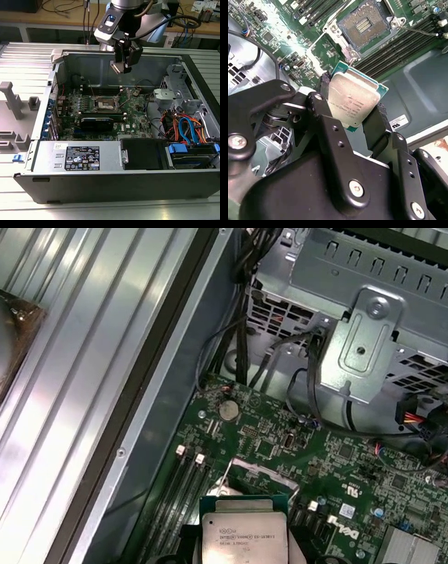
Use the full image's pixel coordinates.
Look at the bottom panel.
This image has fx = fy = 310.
Report the depth value at the cpu at x=243, y=549. Use centimetres. 14.0 cm.
So how far away from us is the spot at x=99, y=431 in this picture? Use centimetres. 34.2 cm.
How far is the spot at x=402, y=302 from me, looking through this camera? Use centimetres. 23.9 cm.
